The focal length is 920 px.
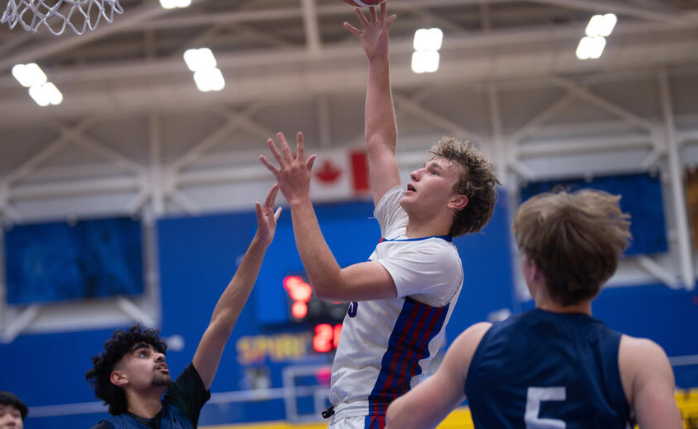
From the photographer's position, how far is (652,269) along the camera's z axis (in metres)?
16.8

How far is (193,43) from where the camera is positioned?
1678 cm

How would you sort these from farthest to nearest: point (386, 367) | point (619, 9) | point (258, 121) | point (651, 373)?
point (258, 121) > point (619, 9) > point (386, 367) > point (651, 373)

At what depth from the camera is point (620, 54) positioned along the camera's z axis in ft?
53.6

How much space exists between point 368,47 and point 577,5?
11625mm

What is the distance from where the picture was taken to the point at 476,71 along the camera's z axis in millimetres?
16721

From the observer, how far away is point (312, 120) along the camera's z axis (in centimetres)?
1740

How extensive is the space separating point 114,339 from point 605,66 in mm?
14500

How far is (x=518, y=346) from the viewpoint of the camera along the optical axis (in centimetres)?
220

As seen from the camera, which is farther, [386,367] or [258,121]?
[258,121]

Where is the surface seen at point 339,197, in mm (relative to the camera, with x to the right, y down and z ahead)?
(-173, -310, 16619)

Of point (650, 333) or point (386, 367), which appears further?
point (650, 333)

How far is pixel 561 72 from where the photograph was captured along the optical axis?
16969mm

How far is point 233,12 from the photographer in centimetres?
1586

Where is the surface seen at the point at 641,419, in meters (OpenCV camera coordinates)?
(0.65, 0.46, 2.09)

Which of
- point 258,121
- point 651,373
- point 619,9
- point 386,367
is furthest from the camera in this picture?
point 258,121

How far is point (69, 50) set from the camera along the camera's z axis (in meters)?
17.0

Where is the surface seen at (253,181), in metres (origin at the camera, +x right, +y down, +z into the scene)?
(-1.80, -0.62, 17.33)

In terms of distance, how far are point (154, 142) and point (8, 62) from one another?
344cm

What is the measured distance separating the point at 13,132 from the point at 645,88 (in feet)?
39.4

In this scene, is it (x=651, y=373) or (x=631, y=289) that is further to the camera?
(x=631, y=289)

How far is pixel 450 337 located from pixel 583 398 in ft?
45.8

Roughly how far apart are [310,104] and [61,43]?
5.09 meters
